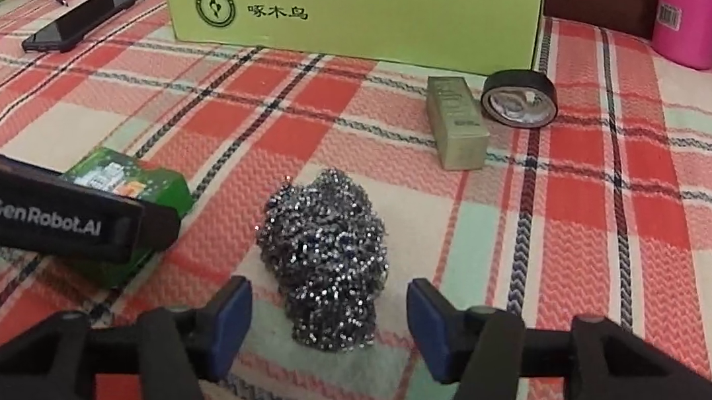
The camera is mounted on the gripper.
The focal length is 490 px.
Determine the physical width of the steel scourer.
1.5 inches
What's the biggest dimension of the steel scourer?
2.4 inches
